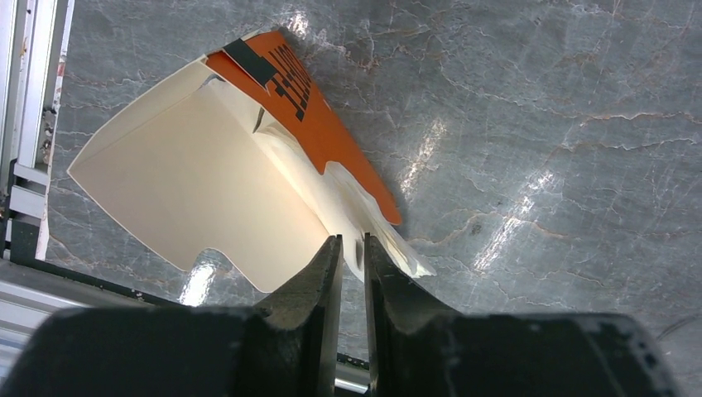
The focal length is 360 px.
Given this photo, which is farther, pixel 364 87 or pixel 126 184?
pixel 364 87

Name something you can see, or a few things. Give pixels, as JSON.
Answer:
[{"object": "coffee filter", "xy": [406, 260]}]

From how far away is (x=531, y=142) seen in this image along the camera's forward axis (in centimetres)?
24.1

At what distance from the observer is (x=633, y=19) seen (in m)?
0.211

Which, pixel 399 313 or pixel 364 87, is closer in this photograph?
pixel 399 313

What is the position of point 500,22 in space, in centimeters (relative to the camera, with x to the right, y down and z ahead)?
(8.4, -10.3, 20.7)

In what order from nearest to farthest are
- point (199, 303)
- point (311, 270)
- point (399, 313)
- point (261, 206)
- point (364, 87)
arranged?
point (399, 313)
point (311, 270)
point (261, 206)
point (364, 87)
point (199, 303)

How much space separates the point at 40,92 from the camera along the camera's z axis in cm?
22.6

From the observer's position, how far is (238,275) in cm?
27.4

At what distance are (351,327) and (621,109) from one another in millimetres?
257

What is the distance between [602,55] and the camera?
219 mm

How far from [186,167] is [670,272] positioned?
0.378 meters

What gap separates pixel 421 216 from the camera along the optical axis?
0.261 metres

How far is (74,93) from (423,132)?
213 millimetres

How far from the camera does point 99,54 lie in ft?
0.661

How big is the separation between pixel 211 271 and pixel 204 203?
0.465 ft

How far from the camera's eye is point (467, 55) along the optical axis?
0.701 ft

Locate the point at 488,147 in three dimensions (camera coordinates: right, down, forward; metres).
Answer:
(0.089, -0.035, 0.241)
